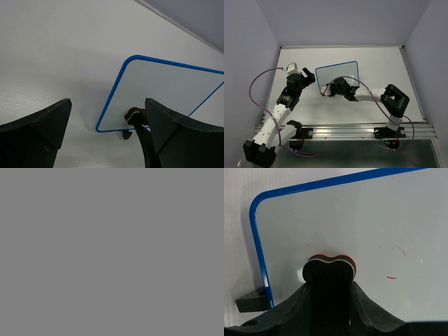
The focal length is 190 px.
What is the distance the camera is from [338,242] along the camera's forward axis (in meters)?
0.15

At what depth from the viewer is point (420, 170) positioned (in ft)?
0.44

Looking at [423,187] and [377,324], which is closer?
[377,324]

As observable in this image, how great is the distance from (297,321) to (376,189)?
0.10 metres

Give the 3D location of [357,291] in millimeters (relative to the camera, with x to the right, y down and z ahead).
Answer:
(13, 25, 119)

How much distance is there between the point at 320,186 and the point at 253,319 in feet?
0.34

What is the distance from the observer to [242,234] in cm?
17.6

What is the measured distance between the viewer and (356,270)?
15.7 cm

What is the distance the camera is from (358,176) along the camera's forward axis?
0.14 metres

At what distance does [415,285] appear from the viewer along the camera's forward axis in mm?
153

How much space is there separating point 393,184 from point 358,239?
4.7 cm

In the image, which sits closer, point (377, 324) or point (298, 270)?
point (377, 324)

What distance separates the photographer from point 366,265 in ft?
0.51

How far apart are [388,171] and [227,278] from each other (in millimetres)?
158

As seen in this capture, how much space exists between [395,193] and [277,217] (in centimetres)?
9.3

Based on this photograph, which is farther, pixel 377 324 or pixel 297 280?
pixel 297 280

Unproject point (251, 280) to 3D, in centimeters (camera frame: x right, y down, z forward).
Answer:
(-8.1, 2.7, 18.2)

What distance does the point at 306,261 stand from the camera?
0.529 ft

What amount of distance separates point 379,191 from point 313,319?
0.11m

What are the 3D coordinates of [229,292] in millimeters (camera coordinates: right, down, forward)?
(-95, 36, 169)

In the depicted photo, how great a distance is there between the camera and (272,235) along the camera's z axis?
16.0 centimetres
